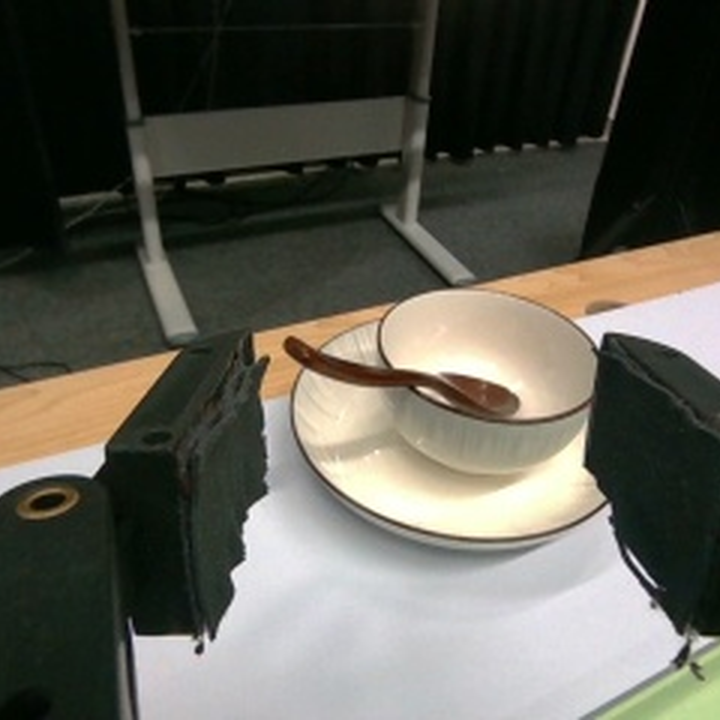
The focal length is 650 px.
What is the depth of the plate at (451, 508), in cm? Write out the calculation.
Actual size ≈ 14.8 cm
Edge pixels: (298, 442), (597, 508)
Apparent size = √((597 − 298)² + (508 − 442)²) = 306 px
Distance from the camera = focal length × actual size / apparent size = 650 × 14.8 / 306 = 31.4 cm
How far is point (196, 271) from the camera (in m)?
1.765
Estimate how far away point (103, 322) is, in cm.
155.2
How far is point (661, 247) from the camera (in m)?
0.641
